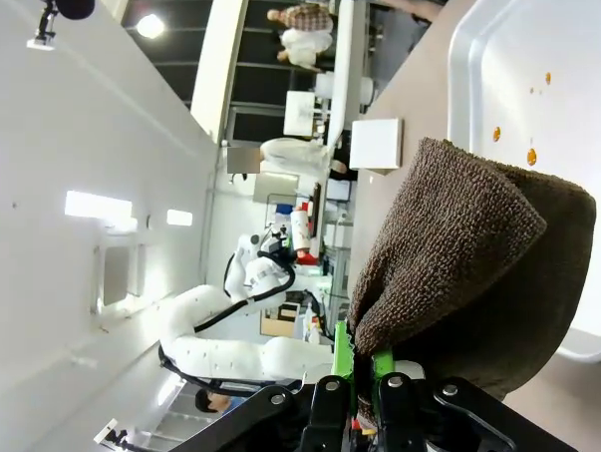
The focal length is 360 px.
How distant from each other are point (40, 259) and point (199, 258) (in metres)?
3.839

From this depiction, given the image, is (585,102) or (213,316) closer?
(585,102)

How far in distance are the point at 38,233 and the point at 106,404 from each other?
5.621 ft

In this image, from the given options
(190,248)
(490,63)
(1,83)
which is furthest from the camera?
(190,248)

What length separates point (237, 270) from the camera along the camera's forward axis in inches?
48.35

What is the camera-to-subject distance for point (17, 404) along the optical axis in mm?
1470

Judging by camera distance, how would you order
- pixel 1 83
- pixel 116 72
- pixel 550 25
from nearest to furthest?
pixel 550 25 → pixel 1 83 → pixel 116 72

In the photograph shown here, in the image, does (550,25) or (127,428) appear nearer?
(550,25)

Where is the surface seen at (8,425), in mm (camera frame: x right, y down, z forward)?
(-1658, 1123, 1342)

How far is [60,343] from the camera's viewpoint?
201.5 cm

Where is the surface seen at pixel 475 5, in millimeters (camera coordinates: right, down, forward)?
(209, -262, 342)

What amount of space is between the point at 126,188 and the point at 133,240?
20.91 inches

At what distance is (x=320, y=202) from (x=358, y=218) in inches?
50.78

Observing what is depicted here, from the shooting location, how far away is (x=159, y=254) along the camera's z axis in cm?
392.1

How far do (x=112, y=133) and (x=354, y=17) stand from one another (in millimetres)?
2022

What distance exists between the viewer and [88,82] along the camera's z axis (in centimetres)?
213.3

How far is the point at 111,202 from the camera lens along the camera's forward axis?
273.3cm

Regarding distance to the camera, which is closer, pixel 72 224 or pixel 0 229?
pixel 0 229

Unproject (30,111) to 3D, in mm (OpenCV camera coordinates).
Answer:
(-1529, -669, 1596)

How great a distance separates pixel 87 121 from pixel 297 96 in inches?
130.02

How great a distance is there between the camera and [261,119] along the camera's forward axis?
19.749ft

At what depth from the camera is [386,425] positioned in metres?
0.078

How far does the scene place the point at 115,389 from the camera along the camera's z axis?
2790 mm
